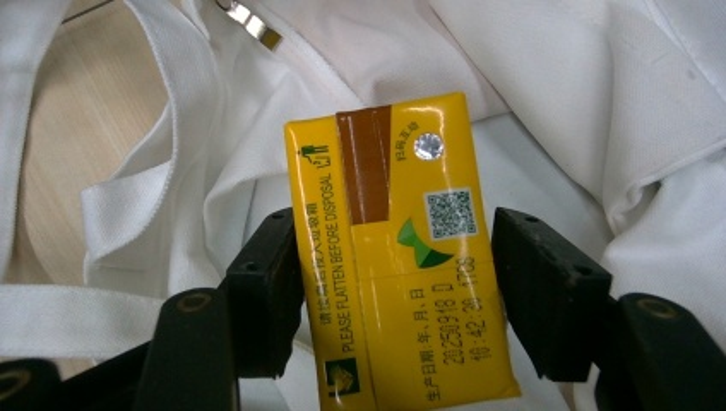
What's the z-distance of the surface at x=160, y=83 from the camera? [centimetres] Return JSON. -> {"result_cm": 19}
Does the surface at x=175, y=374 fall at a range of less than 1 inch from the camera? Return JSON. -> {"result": false}
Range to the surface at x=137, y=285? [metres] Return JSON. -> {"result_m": 0.15}
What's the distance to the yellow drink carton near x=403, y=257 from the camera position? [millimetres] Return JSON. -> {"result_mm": 77}
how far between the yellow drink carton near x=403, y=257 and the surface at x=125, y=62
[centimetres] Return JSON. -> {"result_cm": 19}
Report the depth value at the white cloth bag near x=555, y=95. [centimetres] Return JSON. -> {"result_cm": 17}
